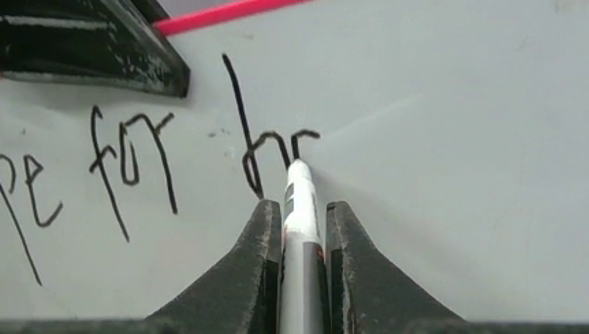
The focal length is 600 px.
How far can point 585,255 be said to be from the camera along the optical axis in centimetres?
19.2

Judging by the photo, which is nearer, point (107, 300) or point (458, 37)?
point (458, 37)

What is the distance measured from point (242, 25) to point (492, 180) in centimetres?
10.3

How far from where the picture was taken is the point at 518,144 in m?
0.189

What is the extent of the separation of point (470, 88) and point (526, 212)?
0.151 ft

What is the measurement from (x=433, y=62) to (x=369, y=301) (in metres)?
0.115

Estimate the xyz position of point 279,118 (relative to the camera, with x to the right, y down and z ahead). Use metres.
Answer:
(-0.005, -0.018, 0.221)

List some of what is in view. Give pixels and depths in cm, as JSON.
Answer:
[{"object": "marker", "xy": [302, 273], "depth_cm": 12.1}]

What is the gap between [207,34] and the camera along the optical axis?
22.1 cm

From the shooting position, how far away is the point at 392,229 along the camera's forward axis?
0.715 feet

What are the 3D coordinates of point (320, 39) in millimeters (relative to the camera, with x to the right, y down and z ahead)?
(9, -44, 204)

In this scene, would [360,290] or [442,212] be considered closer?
[360,290]

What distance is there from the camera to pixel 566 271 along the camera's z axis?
197 millimetres

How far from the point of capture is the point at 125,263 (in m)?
0.279

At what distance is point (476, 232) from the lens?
20.5 centimetres

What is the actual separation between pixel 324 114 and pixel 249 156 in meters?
0.037

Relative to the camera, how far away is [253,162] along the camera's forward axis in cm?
23.2

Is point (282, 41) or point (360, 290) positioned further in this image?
point (282, 41)
